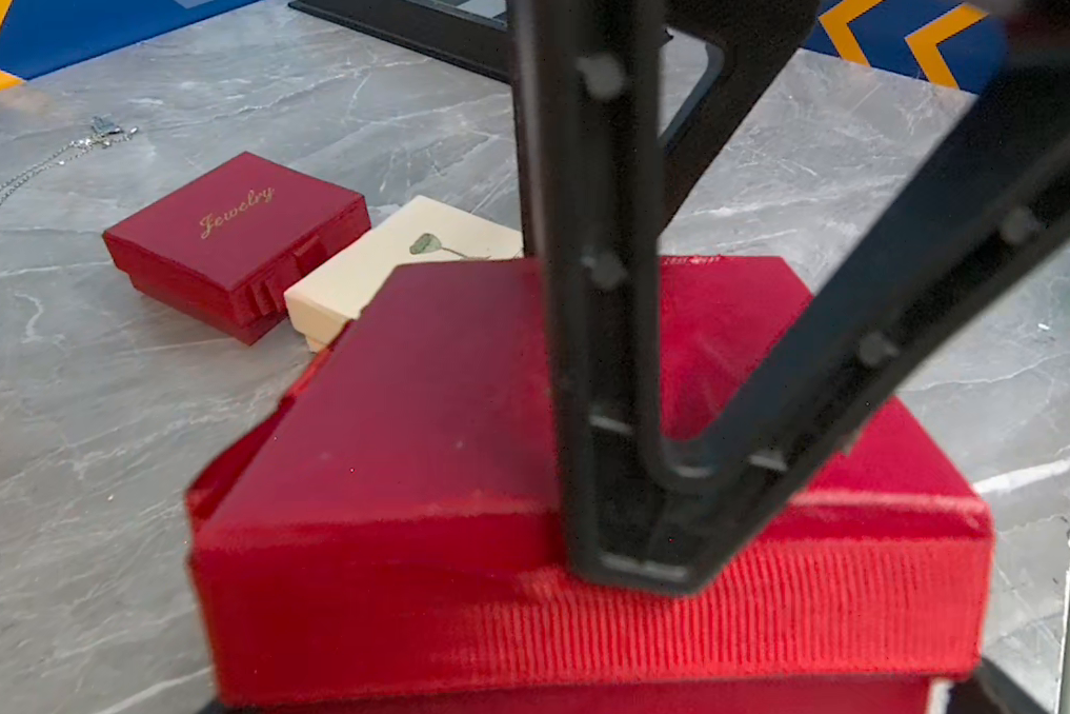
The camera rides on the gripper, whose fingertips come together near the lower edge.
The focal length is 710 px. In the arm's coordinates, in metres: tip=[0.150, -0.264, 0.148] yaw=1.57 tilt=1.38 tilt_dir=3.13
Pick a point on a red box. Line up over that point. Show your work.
Red box: pixel (256, 221)
Going straight down, the gripper lands at: (624, 695)
Offset right in the picture: about -0.171 m
Offset up in the picture: about 0.246 m
Picture right, in the arm's axes = (cos(yaw), sin(yaw)) = (cos(1.57), sin(1.57)) = (0.001, 1.000)
Picture up, in the arm's axes = (-sin(yaw), cos(yaw)) = (-1.000, 0.001)
Move = offset right * picture right + offset up * picture up = -0.171 * (0.001, 1.000) + 0.246 * (-1.000, 0.001) = (-0.246, -0.171) m
Target = tip + move = (0.150, -0.264) + (-0.246, -0.171) = (-0.096, -0.435) m
Distance to move = sqrt((-0.246)^2 + (-0.171)^2) = 0.300 m
Lined up before the move (within 0.02 m)? 0.300 >= 0.02, so no
